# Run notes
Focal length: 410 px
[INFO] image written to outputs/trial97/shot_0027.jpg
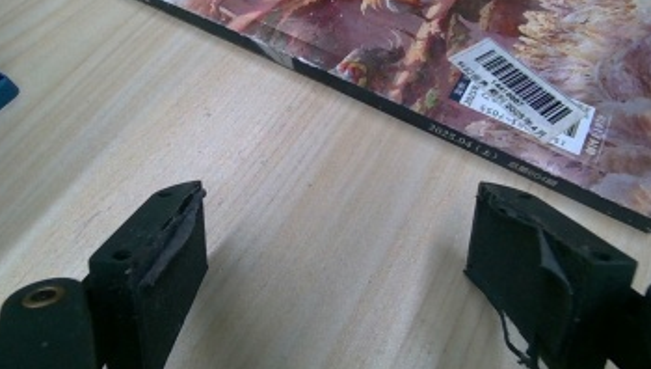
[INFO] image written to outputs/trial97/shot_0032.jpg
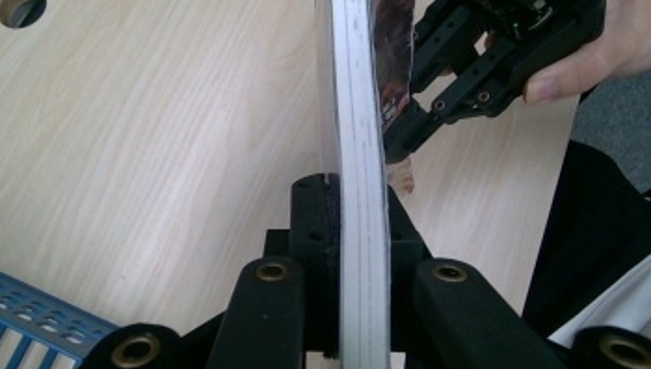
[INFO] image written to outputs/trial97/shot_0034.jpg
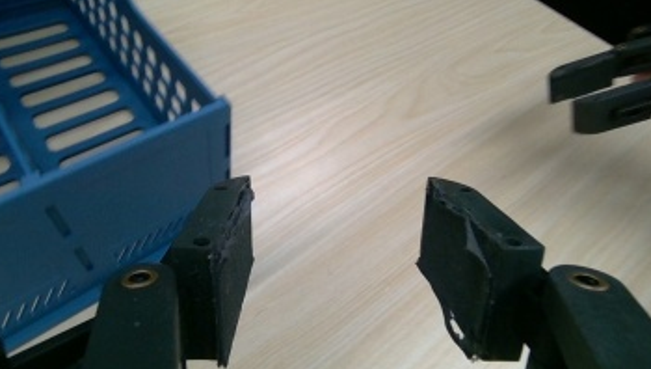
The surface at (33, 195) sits 5.5 in from the camera.
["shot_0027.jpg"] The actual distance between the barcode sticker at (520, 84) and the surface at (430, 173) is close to 1.7 in.
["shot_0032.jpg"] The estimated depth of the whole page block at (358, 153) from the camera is 2.7 in.
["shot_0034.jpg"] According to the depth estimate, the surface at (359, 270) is 9.8 in from the camera.
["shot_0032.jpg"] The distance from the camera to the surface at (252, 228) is 12.7 in.
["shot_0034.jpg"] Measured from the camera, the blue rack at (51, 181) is 5.6 in away.
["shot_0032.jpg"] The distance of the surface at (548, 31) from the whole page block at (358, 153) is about 6.9 in.
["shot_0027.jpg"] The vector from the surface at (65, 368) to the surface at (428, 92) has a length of 4.5 in.
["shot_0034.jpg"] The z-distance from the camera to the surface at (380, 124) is 13.0 in.
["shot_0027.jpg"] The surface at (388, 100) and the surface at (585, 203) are 2.5 in apart.
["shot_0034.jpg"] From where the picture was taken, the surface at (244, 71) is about 13.3 in away.
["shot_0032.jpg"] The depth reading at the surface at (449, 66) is 9.6 in.
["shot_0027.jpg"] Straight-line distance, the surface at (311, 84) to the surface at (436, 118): 1.7 in.
